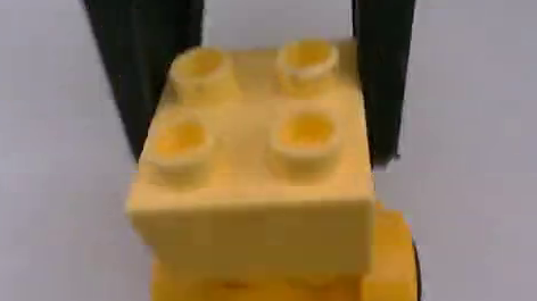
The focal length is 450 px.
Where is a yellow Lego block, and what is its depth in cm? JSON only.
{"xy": [253, 186], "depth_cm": 5.5}
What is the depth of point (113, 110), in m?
0.169
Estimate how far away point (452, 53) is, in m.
0.189
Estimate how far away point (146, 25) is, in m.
0.069
